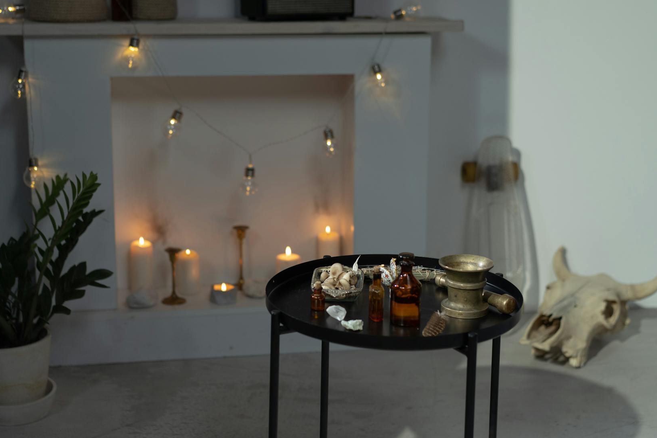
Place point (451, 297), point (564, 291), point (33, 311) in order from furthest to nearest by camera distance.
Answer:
point (564, 291), point (33, 311), point (451, 297)

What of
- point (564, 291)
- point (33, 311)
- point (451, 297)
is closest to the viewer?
point (451, 297)

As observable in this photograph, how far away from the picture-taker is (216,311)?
312 cm

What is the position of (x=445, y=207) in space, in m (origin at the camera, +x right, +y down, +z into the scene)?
(0.50, -0.05, 3.49)

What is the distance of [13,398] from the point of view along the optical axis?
8.55 feet

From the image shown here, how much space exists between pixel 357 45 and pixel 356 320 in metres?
1.48

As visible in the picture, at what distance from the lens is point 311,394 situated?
2.83 meters

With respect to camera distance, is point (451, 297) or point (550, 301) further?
point (550, 301)

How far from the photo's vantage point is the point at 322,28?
2.93 m

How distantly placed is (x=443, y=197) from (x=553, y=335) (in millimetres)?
769

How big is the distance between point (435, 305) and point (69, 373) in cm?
160

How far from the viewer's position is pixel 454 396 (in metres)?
2.81

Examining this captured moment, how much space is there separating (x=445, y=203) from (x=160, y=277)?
4.09ft

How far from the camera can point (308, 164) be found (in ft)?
11.3

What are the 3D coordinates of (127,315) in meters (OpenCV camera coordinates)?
(-0.75, 0.36, 3.06)

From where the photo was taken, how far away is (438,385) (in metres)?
2.89

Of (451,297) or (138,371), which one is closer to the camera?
(451,297)

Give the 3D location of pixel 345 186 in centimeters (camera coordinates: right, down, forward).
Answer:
(7, -14, 341)

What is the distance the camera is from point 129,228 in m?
3.36

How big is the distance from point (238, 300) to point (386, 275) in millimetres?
1389

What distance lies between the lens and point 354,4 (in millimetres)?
3169

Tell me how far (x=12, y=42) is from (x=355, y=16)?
1271 millimetres
